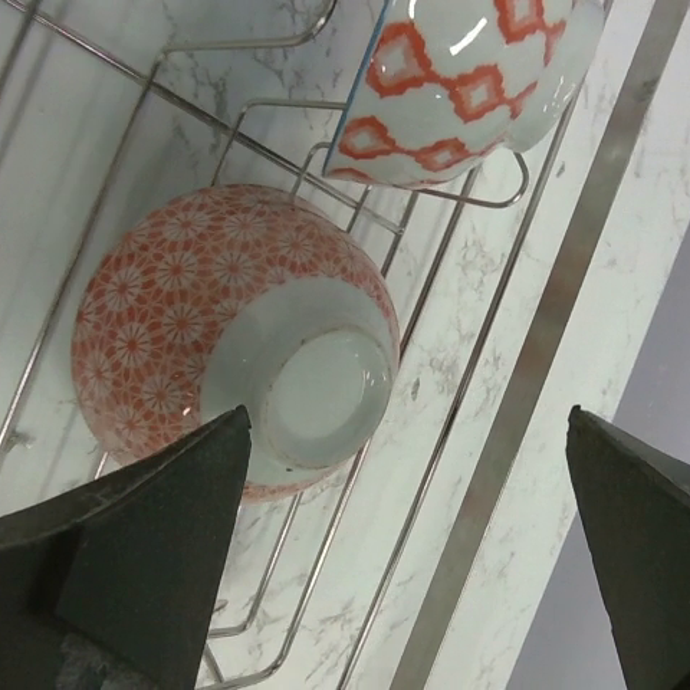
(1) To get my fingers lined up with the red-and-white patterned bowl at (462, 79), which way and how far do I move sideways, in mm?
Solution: Probably 14 mm to the right.
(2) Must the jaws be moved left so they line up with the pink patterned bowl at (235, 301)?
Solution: yes
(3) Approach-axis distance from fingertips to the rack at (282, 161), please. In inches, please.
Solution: Something like 5.0 in.
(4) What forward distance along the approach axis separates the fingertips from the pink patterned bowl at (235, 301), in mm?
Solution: 31 mm from the fingertips.
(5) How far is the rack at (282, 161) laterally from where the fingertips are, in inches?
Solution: My estimate is 2.0 in to the left.
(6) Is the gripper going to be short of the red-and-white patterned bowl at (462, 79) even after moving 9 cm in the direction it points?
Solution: no
